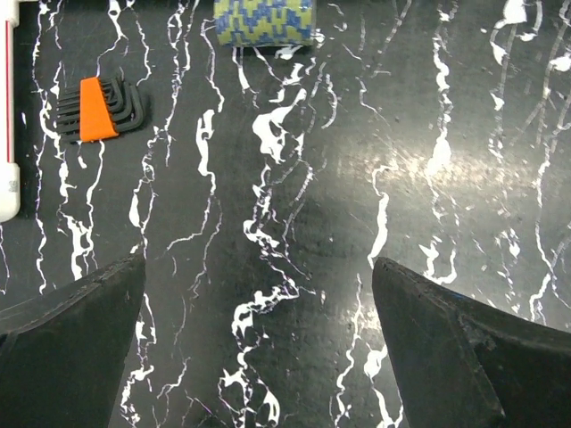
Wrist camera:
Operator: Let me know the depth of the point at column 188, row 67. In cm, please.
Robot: 30.5
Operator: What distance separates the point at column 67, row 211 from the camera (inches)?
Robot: 12.8
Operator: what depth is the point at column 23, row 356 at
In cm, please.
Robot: 7.1
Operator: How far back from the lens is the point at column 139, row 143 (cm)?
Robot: 31.3
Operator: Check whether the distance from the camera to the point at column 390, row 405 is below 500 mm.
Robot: yes
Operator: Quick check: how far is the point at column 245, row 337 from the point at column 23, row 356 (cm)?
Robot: 24.9
